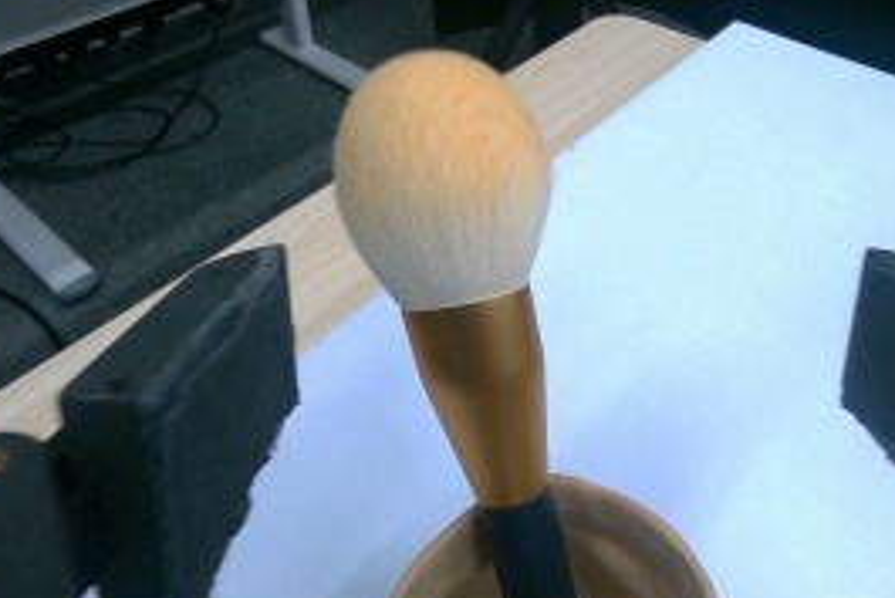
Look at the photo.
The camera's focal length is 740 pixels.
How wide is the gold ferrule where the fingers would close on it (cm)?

2.3 centimetres

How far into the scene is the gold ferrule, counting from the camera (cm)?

15.0 centimetres

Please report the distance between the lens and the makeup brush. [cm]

14.1 centimetres

